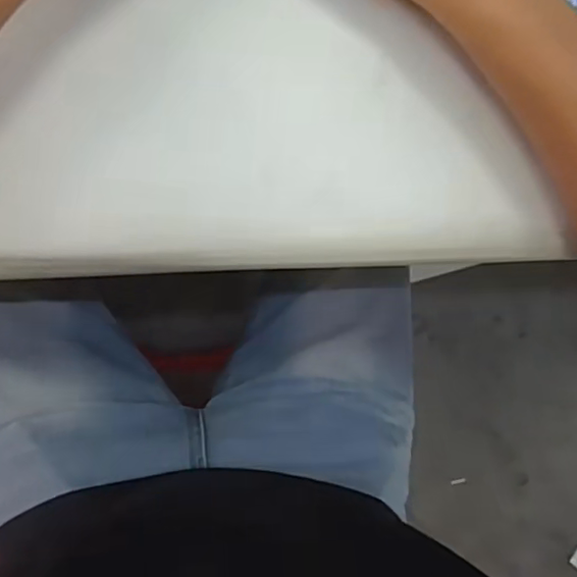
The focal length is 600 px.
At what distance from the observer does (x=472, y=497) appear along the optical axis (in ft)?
3.600

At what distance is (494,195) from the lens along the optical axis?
32.3 centimetres

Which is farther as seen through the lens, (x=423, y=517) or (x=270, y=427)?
(x=423, y=517)

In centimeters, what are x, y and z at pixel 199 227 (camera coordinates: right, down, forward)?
(-4.9, -3.3, 32.7)

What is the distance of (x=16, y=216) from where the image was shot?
1.002 ft

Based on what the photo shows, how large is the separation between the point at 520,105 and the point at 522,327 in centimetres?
97.7

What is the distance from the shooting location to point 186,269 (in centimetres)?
33.1

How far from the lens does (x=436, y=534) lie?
3.589 ft

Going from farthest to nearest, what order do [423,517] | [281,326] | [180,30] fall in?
1. [423,517]
2. [281,326]
3. [180,30]

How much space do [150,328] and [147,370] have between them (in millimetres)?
463

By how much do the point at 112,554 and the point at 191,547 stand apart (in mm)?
45

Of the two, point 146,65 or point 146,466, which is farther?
point 146,466

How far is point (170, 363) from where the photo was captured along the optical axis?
869 millimetres

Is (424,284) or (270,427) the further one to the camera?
(424,284)

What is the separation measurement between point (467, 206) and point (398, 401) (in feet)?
0.780

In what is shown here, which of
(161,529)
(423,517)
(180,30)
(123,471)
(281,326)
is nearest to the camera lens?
(180,30)

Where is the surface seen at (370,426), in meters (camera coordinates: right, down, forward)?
(0.068, 0.114, 0.509)

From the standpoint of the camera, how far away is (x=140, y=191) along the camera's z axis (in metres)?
0.318

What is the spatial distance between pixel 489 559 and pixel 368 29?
3.338 ft

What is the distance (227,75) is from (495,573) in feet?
3.441

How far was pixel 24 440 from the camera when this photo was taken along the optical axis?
1.490 ft

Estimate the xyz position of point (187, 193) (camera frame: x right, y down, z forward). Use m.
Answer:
(-0.055, -0.052, 0.323)

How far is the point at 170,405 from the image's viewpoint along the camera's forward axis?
520mm
